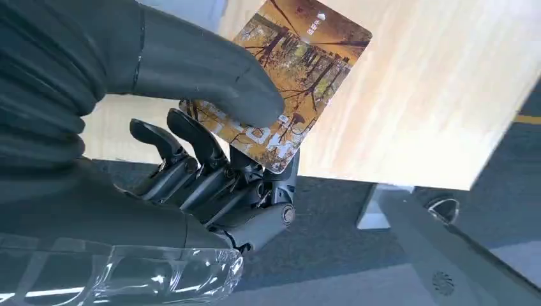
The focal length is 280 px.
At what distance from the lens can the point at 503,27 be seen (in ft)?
1.049

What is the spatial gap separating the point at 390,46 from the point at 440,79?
92 millimetres

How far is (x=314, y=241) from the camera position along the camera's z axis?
1.375 meters

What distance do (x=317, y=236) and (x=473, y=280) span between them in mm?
632

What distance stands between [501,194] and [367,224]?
1430 millimetres

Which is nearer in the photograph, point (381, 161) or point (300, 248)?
point (381, 161)

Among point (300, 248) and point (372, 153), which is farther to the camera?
point (300, 248)

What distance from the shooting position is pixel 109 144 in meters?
0.227

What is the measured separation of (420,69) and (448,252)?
1.122 meters

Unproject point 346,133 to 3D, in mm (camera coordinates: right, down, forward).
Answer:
(84, -24, 306)

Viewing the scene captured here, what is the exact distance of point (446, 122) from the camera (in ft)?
1.173

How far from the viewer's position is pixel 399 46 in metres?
0.281

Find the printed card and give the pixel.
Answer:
(287, 83)

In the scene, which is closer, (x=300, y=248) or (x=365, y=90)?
(x=365, y=90)

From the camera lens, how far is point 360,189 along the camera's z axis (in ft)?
4.388

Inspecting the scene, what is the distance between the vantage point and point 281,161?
0.461 feet

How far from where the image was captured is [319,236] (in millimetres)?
1367

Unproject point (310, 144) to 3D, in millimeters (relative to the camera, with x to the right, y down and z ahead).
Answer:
(42, -12, 296)
